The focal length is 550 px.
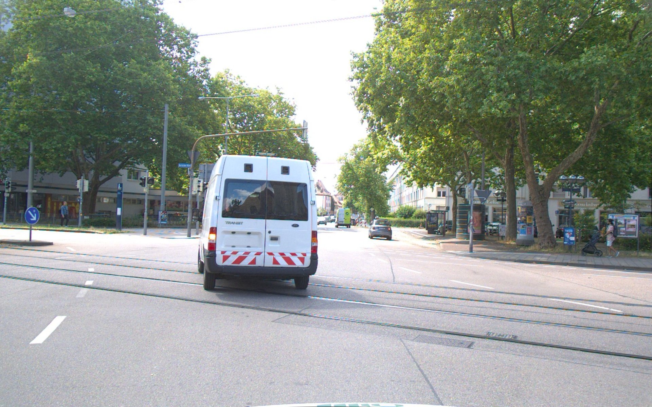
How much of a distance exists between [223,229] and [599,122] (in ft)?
111

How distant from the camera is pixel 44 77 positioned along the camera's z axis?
3918 centimetres

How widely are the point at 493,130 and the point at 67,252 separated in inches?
1047

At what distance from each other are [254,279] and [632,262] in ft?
60.6

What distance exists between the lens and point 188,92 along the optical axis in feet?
163

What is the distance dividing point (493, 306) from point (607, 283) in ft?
20.5

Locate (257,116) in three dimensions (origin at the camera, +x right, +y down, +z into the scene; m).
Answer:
(-9.24, -9.95, 68.53)

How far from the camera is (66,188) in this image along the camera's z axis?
63331mm

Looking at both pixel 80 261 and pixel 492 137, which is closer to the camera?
pixel 80 261

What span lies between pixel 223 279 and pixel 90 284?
262 cm

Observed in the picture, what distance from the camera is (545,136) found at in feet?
127

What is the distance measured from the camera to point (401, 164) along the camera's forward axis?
5909 cm

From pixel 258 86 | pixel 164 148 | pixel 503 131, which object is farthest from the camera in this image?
pixel 258 86

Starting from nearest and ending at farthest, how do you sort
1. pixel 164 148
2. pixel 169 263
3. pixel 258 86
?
pixel 169 263
pixel 164 148
pixel 258 86

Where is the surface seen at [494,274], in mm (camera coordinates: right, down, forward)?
(4367, 1891, 14667)

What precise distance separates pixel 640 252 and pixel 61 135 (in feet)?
130

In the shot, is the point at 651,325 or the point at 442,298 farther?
the point at 442,298

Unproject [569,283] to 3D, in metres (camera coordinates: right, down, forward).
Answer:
(5.75, 1.90, 13.21)

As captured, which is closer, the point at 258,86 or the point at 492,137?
the point at 492,137

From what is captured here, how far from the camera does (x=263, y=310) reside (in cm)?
815

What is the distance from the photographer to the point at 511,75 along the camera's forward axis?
78.5 ft

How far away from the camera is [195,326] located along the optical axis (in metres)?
6.95

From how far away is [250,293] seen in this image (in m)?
9.45
